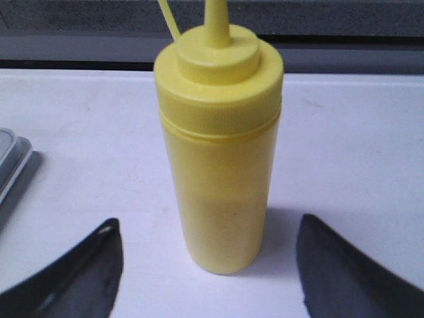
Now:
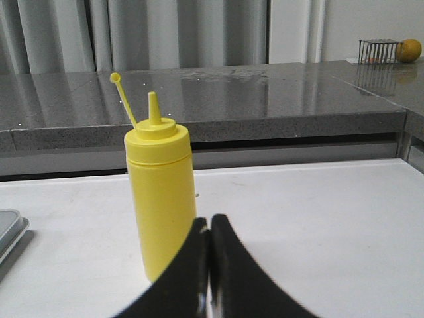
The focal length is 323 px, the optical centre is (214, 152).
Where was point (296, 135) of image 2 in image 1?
[414, 33]
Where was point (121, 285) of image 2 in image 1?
[155, 262]
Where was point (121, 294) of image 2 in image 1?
[155, 279]
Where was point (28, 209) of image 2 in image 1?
[33, 117]
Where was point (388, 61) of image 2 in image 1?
out of view
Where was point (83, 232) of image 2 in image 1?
[103, 164]
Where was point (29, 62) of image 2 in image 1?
out of view
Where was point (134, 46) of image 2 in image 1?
out of view
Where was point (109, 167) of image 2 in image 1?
[135, 60]
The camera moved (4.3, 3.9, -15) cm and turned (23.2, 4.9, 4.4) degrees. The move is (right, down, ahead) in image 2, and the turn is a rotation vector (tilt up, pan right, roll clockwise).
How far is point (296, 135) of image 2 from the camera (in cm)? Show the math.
Same point in image 1: (414, 33)
Lens distortion: small
With the camera's turn undone = (414, 33) rotated by (-23.2, -4.9, -4.4) degrees = (362, 159)
Parallax in x = 362 - 296 = 66 px
Pixels from centre = 362 - 214 = 148 px
Depth = (focal length * move right - pixels from centre * move ahead) / parallax = (323 * 4.3 - 148 * (-15)) / 66 = (1388.9 - (-2220)) / 66 = 3608.9 / 66 = 54.7 cm
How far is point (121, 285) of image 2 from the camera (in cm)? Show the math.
Same point in image 1: (155, 262)
Lens distortion: small
With the camera's turn undone = (155, 262) rotated by (-23.2, -4.9, -4.4) degrees = (122, 456)
Parallax in y = 456 - 285 = 171 px
Pixels from centre = 456 - 152 = 304 px
Depth = (focal length * move down - pixels from centre * move ahead) / parallax = (323 * 3.9 - 304 * (-15)) / 171 = (1259.7 - (-4560)) / 171 = 5819.7 / 171 = 34.0 cm
